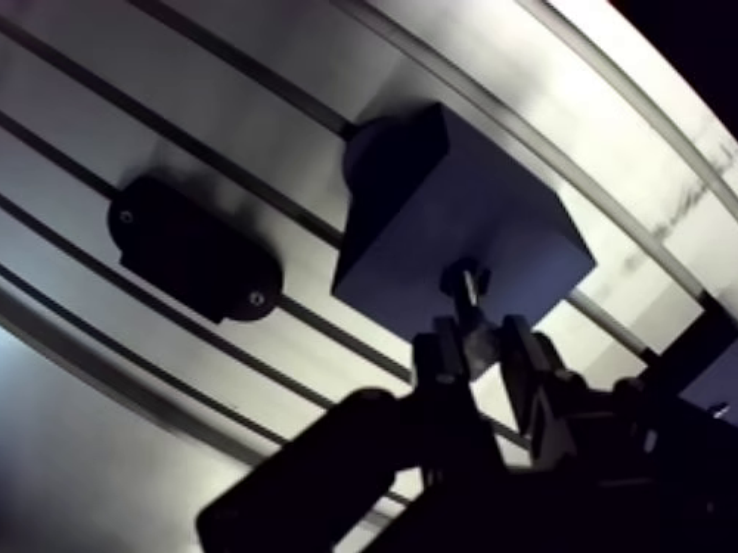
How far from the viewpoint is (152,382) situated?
0.352 meters

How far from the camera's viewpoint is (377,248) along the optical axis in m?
0.208

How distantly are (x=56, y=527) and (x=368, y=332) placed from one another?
0.396 m

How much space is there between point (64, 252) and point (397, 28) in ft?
0.742

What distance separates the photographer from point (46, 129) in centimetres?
26.2

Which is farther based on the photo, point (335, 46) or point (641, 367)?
point (641, 367)

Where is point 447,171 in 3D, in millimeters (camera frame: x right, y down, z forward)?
(27, -36, 192)

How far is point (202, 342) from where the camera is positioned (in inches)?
12.97

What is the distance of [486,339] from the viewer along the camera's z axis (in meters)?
0.175

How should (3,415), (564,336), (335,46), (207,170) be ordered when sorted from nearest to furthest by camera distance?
(335,46) < (207,170) < (564,336) < (3,415)

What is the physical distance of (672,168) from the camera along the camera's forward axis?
9.90 inches

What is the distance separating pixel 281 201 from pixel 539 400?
0.188m

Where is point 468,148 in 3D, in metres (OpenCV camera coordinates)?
(0.037, -0.048, 0.206)

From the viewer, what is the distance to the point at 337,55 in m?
0.239

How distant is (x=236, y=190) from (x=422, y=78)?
0.350 ft

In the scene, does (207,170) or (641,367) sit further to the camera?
(641,367)

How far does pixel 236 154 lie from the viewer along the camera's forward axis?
266 mm

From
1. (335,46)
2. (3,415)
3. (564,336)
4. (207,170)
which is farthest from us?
(3,415)

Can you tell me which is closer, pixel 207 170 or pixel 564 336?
pixel 207 170

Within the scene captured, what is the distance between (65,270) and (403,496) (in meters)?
0.278

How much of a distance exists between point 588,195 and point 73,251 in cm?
29.0

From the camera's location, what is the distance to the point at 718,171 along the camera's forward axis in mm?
249

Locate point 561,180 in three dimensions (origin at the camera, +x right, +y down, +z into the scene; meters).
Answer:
(0.093, -0.047, 0.261)
